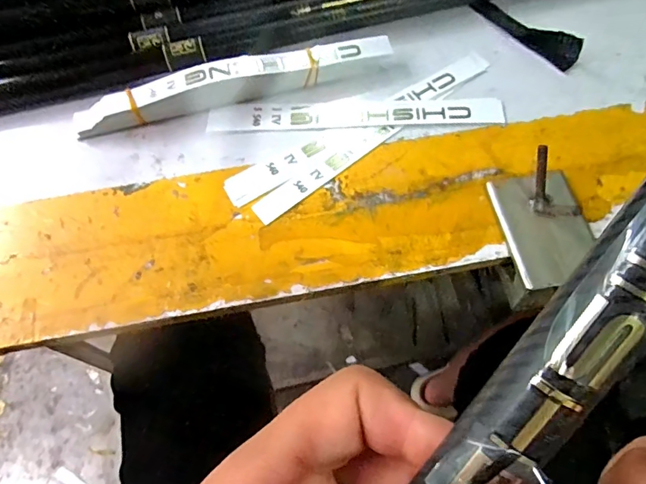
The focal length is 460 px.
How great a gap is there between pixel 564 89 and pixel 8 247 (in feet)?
1.43

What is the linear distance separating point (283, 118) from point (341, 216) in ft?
0.33

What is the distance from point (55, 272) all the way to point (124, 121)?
0.415ft

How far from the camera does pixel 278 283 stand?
12.27 inches

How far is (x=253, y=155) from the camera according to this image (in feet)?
1.18

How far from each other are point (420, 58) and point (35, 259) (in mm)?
338

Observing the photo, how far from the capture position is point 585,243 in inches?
12.14

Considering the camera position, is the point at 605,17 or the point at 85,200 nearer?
the point at 85,200

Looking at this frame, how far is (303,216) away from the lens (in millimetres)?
333

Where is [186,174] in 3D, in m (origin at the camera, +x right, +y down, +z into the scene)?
(-0.103, -0.051, 0.354)

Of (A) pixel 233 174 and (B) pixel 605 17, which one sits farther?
(B) pixel 605 17

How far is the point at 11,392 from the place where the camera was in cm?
98.7

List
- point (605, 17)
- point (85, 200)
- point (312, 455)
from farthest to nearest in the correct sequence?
point (605, 17) > point (85, 200) > point (312, 455)

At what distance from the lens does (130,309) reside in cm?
30.6

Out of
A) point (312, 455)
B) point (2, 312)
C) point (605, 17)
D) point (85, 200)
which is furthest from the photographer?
point (605, 17)

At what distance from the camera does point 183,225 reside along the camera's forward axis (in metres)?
0.34

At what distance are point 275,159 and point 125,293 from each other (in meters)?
0.14

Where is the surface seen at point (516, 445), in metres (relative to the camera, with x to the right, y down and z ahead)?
(0.039, 0.041, 0.093)

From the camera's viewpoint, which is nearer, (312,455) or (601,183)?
(312,455)

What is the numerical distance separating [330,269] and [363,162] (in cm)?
9.0

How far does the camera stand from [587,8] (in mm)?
411

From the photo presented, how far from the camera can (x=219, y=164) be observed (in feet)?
1.17

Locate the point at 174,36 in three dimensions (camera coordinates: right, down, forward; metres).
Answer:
(-0.121, -0.168, 0.388)
